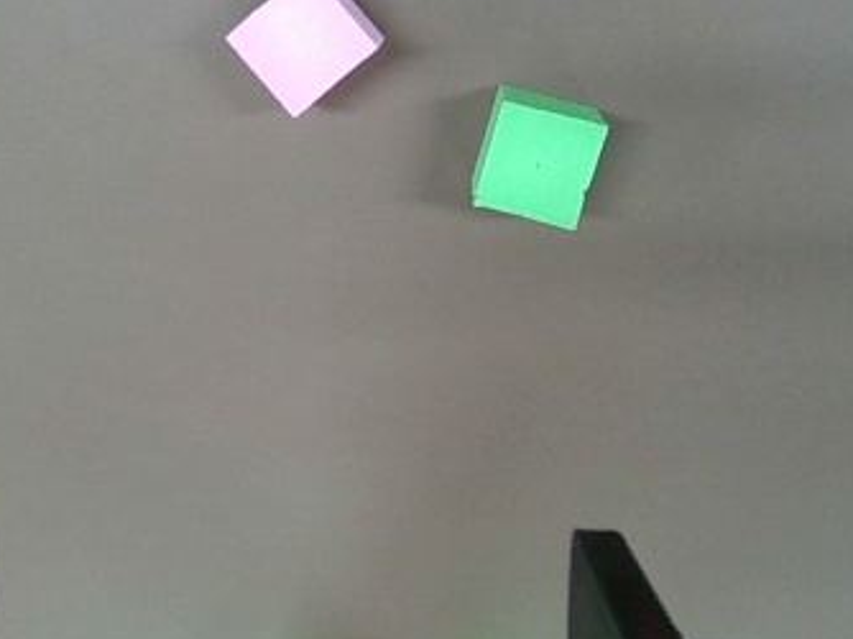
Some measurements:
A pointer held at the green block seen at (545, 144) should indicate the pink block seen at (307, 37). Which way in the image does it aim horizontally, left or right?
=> Left
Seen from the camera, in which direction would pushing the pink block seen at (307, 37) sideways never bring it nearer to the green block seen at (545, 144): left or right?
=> Left
